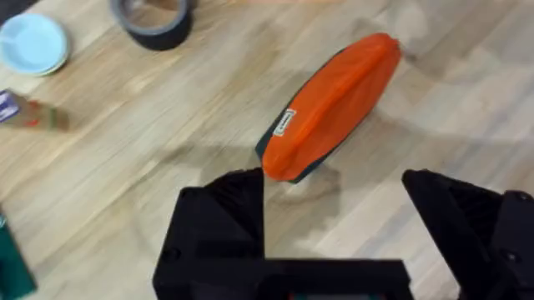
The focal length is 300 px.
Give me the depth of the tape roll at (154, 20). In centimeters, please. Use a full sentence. The distance between the lens and the tape roll at (154, 20) is 42.0 centimeters.
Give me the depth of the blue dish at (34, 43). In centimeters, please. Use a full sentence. The distance between the lens and the blue dish at (34, 43) is 39.2 centimeters.
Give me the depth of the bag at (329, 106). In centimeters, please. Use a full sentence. The distance between the lens and the bag at (329, 106) is 33.9 centimeters.
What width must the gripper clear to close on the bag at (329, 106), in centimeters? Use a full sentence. For the bag at (329, 106), the width is 8.9 centimeters.
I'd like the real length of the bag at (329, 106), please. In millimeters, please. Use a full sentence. Measured along its longest side, the bag at (329, 106) is about 224 millimeters.
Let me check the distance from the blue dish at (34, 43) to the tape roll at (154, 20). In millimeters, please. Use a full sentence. The estimated distance from the tape roll at (154, 20) to the blue dish at (34, 43) is 154 millimeters.
